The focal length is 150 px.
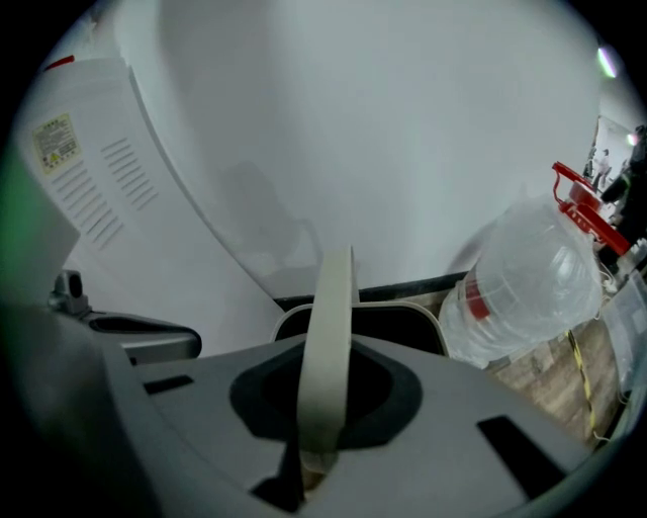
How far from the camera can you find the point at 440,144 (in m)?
0.175

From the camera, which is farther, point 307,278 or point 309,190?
point 307,278

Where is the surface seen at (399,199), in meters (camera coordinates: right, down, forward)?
(0.135, -0.109, 0.256)

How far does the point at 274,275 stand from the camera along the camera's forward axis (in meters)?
0.420

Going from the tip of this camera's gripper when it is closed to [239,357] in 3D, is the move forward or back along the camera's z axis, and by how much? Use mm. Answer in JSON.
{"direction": "back", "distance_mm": 46}

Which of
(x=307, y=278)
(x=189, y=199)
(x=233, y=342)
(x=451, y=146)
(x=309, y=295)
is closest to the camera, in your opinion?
(x=451, y=146)

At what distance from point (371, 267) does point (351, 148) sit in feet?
0.956

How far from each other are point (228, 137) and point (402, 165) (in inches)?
10.80

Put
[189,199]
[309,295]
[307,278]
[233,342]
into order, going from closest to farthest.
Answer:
[189,199]
[233,342]
[307,278]
[309,295]

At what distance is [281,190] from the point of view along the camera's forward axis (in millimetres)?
242

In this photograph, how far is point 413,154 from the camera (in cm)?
19.4

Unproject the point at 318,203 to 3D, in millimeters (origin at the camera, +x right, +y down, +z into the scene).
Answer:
(-14, -99, 265)

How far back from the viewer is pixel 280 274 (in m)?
0.416

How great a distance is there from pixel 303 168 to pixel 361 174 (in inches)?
3.65

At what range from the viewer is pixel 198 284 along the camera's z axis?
0.244 metres

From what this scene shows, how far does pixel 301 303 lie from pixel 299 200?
385mm

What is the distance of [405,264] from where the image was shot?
0.392 m

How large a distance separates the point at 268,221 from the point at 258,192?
0.200 feet

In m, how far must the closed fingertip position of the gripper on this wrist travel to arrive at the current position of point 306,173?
0.223

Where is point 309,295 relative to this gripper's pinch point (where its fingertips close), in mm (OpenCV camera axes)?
(-51, 74, 398)

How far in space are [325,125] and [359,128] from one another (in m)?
0.049

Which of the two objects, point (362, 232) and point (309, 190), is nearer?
point (309, 190)

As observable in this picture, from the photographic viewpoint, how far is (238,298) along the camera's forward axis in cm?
34.9

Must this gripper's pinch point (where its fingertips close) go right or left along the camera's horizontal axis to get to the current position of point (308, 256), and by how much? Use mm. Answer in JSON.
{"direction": "left", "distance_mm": 37}

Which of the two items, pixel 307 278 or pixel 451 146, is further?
pixel 307 278

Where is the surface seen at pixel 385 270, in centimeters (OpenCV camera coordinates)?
(16.6, 3.4, 41.1)

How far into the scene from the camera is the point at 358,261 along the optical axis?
382mm
